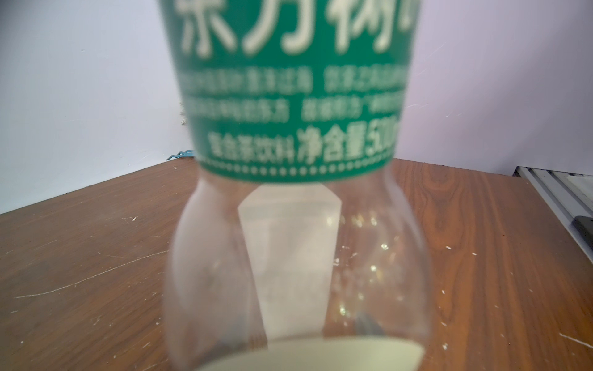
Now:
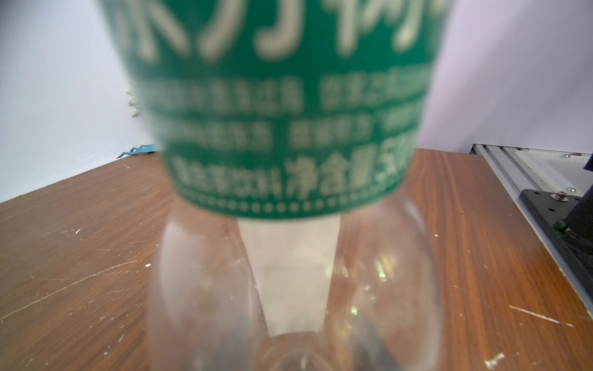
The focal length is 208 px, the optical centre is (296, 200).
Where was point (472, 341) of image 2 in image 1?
[515, 363]
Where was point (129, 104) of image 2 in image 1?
[180, 113]
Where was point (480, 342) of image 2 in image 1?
[524, 365]
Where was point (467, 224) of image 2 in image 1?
[509, 246]
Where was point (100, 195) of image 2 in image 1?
[152, 190]
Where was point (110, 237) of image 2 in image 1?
[160, 226]
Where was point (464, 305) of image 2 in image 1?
[505, 326]
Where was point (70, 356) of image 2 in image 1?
[128, 321]
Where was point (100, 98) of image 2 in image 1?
[159, 108]
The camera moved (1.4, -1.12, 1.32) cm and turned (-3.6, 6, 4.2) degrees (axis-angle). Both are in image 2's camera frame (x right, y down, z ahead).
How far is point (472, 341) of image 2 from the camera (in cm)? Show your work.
Same point in image 1: (515, 363)
Lens distortion: small, but non-square pixels can throw off triangulation
Depth by eye ≈ 14.9 cm
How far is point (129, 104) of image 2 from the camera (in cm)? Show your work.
Same point in image 1: (180, 113)
Lens distortion: small
With the camera's turn undone = (180, 113) rotated by (3.6, -6, -4.2) degrees = (138, 101)
Shift in x = 138 - 129 = 9 px, too small to triangulate
Depth by eye ≈ 48.1 cm
